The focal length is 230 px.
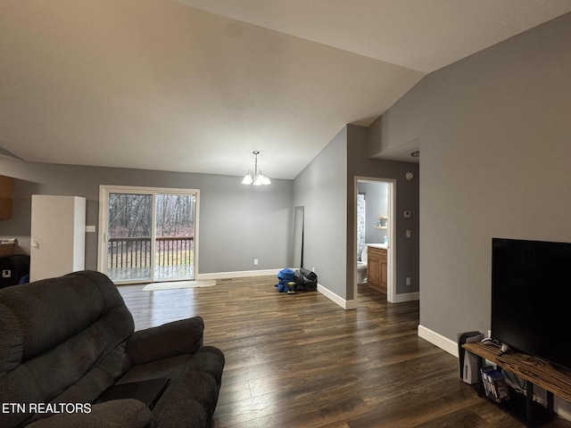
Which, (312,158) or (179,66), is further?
(312,158)

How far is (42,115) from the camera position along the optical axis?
10.2 ft

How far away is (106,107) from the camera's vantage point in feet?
9.78

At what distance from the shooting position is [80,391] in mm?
1125

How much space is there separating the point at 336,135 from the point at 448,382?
343cm

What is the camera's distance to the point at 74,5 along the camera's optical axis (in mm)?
1864

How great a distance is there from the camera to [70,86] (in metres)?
2.64

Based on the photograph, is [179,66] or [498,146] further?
[179,66]

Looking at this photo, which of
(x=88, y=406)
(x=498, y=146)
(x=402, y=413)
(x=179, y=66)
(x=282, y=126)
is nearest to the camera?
(x=88, y=406)

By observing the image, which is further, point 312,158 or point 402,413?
point 312,158

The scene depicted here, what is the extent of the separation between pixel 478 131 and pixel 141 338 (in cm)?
337

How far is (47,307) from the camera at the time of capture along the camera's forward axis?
1.09 meters

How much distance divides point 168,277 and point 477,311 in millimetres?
5360

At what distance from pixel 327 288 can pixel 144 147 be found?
4.12m

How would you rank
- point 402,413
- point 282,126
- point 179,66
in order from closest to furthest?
1. point 402,413
2. point 179,66
3. point 282,126

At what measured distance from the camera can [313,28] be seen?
1.95m

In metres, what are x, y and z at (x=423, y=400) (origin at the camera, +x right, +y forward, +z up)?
(1.07, 1.76, -1.45)

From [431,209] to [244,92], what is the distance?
266 cm

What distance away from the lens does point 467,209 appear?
2275 millimetres

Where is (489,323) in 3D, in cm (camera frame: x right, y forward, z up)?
(187, 208, -100)

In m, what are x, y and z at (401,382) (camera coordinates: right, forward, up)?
(0.99, 1.95, -1.45)

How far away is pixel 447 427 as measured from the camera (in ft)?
4.99

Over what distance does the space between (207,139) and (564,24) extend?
3987mm
